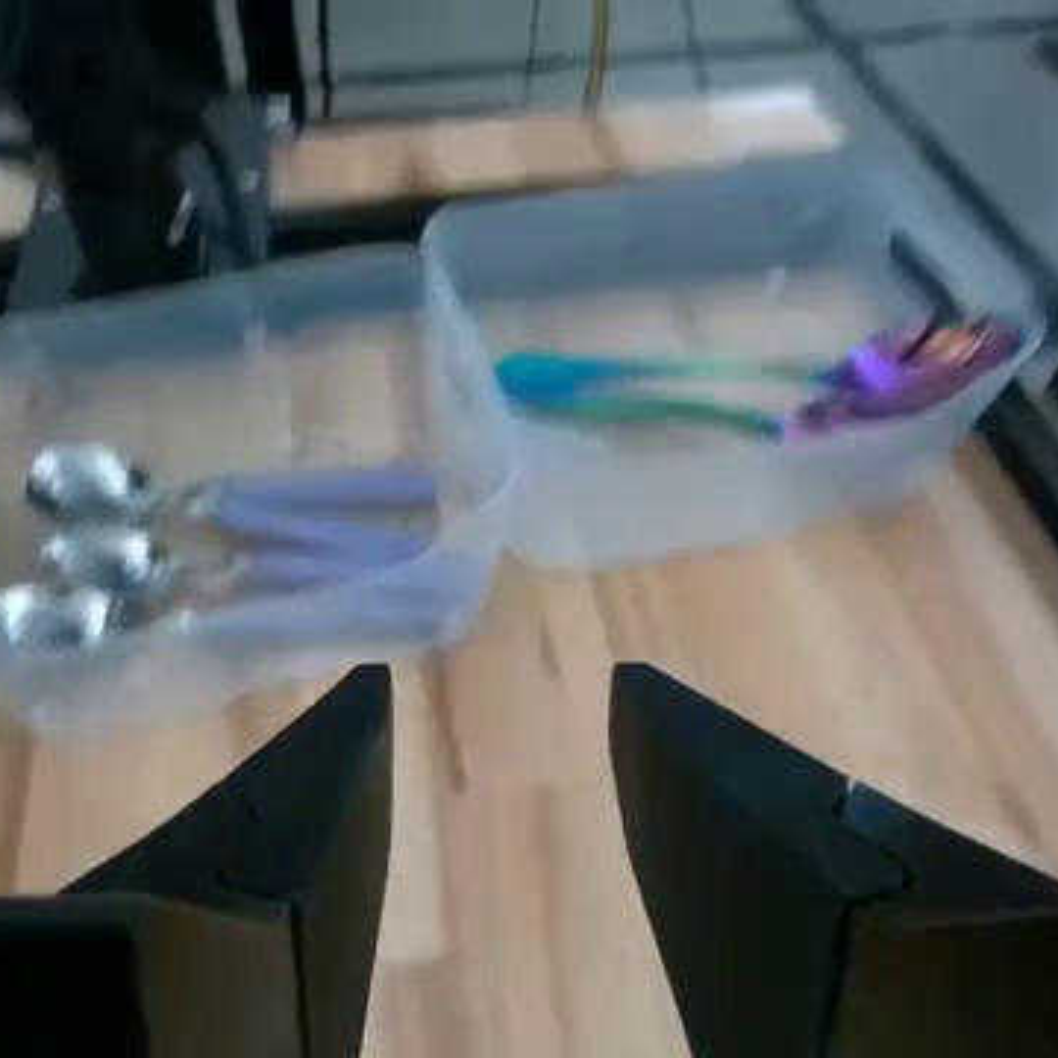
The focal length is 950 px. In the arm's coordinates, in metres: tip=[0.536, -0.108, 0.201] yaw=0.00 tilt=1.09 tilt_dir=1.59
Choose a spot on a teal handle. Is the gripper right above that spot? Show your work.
Teal handle: at (739, 371)
Spot straight below the gripper: below the image
Error right in the image ~ 0.125 m
Error up in the image ~ 0.285 m
Image right, in the arm's axes = (cos(yaw), sin(yaw)) = (cos(0.00), sin(0.00)) = (1.000, 0.000)
Image up, in the arm's axes = (-sin(yaw), cos(yaw)) = (0.000, 1.000)
Move = error right * image right + error up * image up = 0.125 * (1.000, 0.000) + 0.285 * (0.000, 1.000) = (0.125, 0.285) m
Goal = tip + move = (0.536, -0.108) + (0.125, 0.285) = (0.661, 0.177) m
Length of the move = sqrt(0.125**2 + 0.285**2) = 0.311 m
Lined up (within 0.02 m)? 0.311 >= 0.02, so no
